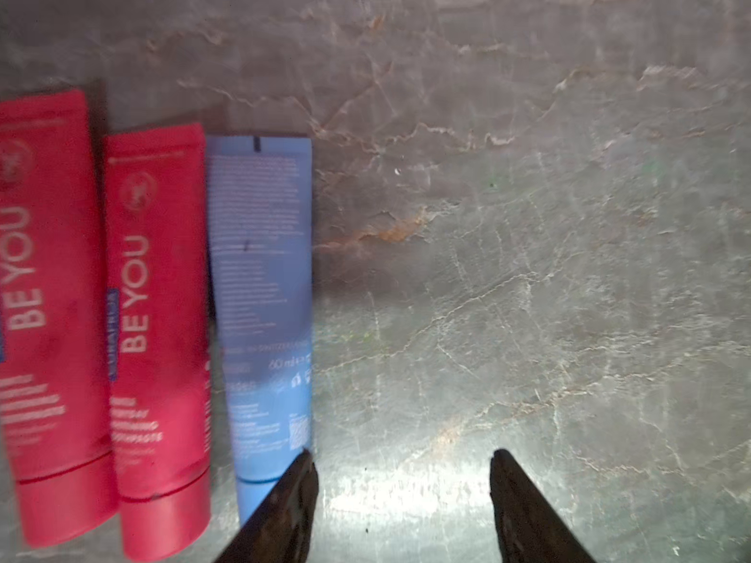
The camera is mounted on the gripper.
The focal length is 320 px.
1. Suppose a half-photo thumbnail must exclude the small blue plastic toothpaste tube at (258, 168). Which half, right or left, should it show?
right
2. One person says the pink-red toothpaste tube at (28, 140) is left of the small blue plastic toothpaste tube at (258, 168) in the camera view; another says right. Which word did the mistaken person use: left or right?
right
